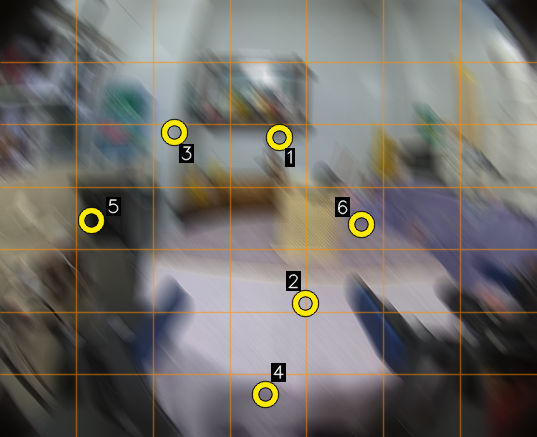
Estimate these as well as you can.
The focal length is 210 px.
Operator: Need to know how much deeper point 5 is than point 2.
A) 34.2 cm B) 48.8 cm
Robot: B
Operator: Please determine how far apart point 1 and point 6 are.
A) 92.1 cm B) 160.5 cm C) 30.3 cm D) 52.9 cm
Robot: A
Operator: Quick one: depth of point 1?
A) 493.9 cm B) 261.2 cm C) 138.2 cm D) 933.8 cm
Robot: C
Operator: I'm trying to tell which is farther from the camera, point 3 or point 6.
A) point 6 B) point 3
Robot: B
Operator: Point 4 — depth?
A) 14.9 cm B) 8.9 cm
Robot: A
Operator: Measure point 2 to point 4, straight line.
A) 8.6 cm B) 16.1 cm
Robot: B
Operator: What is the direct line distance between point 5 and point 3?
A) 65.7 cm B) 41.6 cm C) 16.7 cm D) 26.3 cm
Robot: A
